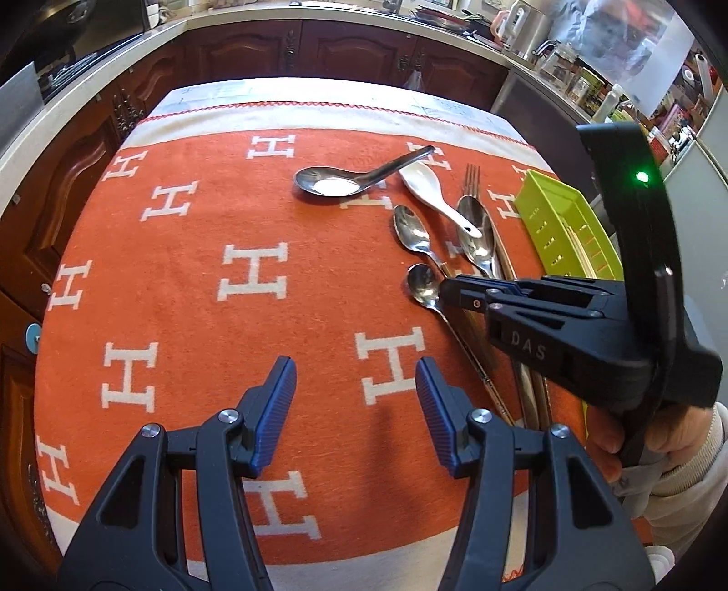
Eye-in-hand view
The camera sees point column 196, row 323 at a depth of 15.6 cm.
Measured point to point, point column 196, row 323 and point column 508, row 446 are 17.3 cm apart.
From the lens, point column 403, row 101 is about 37.8 cm away.
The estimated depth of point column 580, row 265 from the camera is 19.0 cm.
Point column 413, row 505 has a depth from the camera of 12.6 cm.
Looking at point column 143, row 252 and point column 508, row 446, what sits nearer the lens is point column 508, row 446.
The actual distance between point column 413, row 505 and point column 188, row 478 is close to 13.2 cm.
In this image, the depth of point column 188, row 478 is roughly 10.9 cm.
